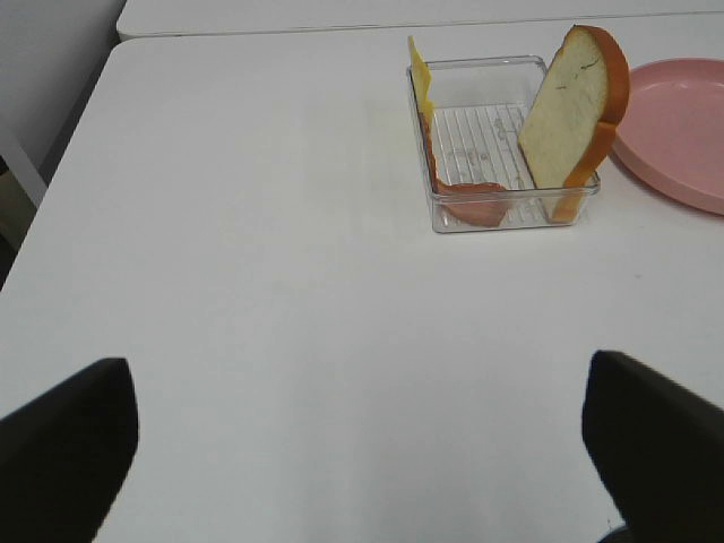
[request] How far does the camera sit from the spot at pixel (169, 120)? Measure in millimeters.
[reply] Around 584 mm.
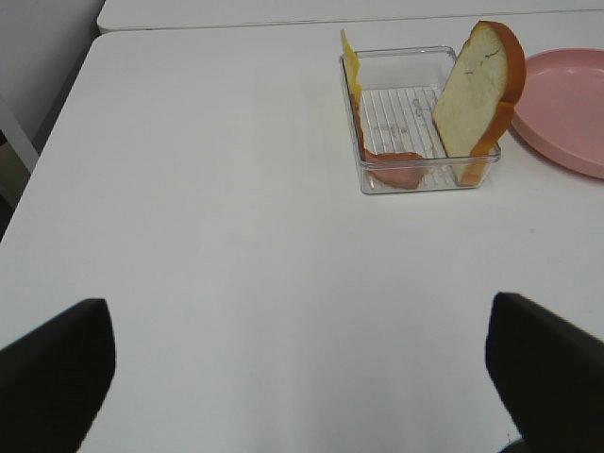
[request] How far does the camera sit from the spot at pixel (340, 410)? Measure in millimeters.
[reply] Around 341 mm.
